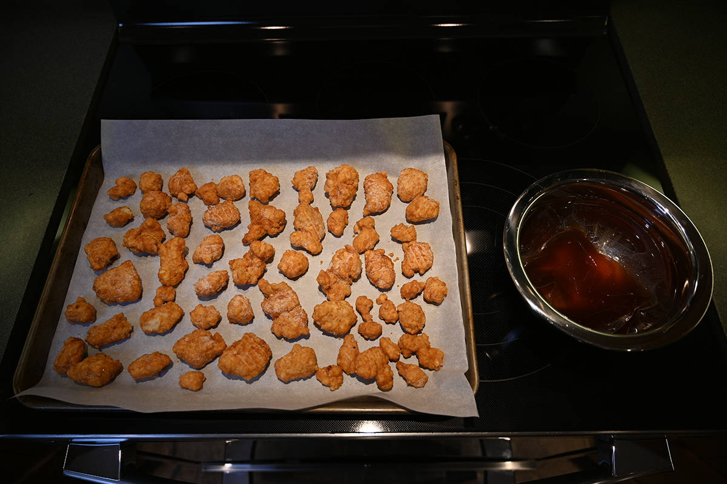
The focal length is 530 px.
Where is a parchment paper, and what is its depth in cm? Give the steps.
Location: (283, 163)
Endpoints: (68, 290), (450, 236)
Size in pixels = √((450 − 68)² + (290 − 236)²) = 386 px
Physical size ≈ 43.7 cm
Distance from the camera = focal length × physical size ÷ size in pixels = 530 × 43.7 ÷ 386 = 60.0 cm
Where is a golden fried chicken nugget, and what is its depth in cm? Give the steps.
Location: (95, 370)
Endpoints: (68, 375), (121, 365)
Size in pixels = √((121 − 68)² + (375 − 365)²) = 54 px
Physical size ≈ 5.3 cm
Distance from the camera = focal length × physical size ÷ size in pixels = 530 × 5.3 ÷ 54 = 52.0 cm
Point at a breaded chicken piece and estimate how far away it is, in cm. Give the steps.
Location: (283, 310)
Endpoints: (263, 279), (299, 336)
Size in pixels = √((299 − 263)² + (336 − 279)²) = 67 px
Physical size ≈ 7.0 cm
Distance from the camera = focal length × physical size ÷ size in pixels = 530 × 7.0 ÷ 67 = 55.4 cm
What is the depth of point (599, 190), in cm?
56.8
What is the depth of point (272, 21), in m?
0.717
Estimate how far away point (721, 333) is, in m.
0.538
